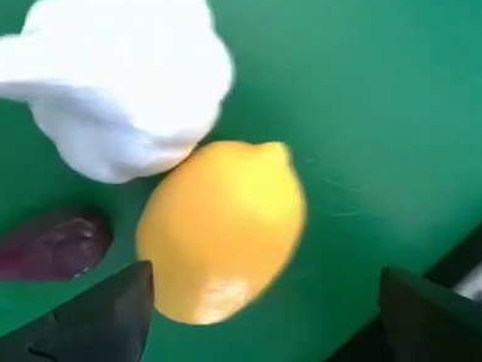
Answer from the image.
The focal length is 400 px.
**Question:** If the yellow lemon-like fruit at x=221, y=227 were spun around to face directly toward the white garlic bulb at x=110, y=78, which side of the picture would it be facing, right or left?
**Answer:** left

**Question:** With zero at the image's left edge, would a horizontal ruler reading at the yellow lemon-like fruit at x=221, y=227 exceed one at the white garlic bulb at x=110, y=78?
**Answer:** yes

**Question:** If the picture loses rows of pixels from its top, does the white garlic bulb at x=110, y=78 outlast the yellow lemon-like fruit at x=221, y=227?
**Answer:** no

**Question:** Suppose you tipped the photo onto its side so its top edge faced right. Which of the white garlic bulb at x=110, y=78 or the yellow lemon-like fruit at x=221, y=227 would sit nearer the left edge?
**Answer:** the yellow lemon-like fruit

